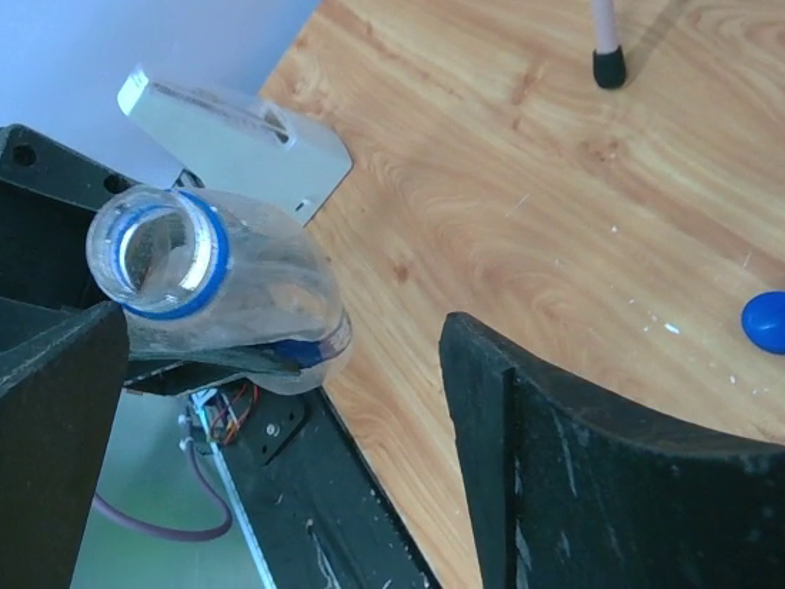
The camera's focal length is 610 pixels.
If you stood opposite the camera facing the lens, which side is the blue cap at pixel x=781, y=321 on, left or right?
left
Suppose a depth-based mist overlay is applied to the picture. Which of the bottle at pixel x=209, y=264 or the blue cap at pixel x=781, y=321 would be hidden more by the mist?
the blue cap
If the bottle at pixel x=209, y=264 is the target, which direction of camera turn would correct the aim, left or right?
left
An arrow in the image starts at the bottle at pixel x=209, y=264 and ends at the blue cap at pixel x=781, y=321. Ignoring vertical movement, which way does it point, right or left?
right
